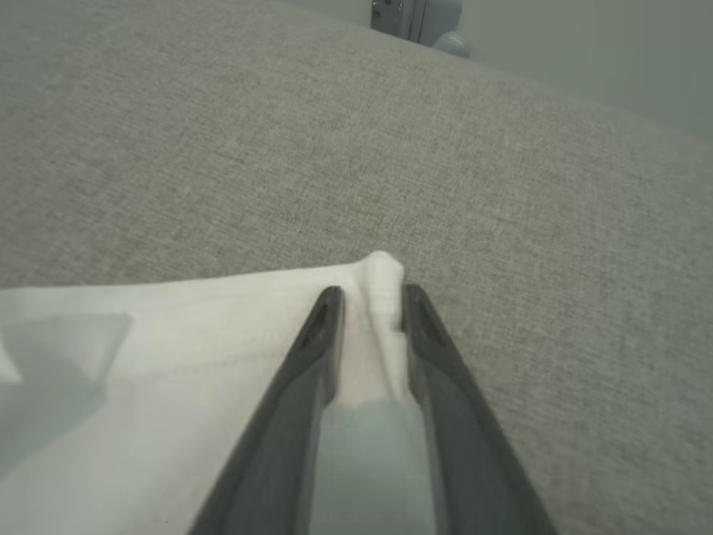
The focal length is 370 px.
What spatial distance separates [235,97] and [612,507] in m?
0.157

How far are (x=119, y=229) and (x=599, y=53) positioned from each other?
1.464 ft

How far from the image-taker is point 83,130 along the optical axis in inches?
4.46

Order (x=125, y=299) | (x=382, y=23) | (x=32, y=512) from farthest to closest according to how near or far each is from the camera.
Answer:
(x=382, y=23) → (x=125, y=299) → (x=32, y=512)

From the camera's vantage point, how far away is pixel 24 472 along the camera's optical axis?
0.074m

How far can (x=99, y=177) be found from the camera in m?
0.106

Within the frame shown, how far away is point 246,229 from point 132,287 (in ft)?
0.106

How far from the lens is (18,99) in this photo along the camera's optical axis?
118 millimetres

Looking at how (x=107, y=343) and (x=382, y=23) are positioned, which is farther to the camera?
(x=382, y=23)

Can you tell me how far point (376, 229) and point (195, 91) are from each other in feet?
0.266

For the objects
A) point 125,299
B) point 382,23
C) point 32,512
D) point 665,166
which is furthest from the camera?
point 382,23

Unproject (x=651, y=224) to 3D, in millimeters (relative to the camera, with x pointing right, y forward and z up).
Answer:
(95, 115, 14)

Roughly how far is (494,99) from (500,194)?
0.048 meters

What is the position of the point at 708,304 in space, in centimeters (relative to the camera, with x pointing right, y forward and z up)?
(10.3, 10.3, -1.1)

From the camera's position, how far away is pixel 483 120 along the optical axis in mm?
132

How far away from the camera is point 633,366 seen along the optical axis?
0.308ft

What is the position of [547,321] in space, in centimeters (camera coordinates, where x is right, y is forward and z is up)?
(5.1, 9.7, -1.4)

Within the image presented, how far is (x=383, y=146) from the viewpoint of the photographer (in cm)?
12.0

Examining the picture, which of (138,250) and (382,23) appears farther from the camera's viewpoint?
(382,23)

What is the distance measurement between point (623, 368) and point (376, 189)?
0.083m

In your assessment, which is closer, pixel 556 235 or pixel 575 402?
pixel 575 402

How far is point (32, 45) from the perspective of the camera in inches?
5.12

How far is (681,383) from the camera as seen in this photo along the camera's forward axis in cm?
9.3
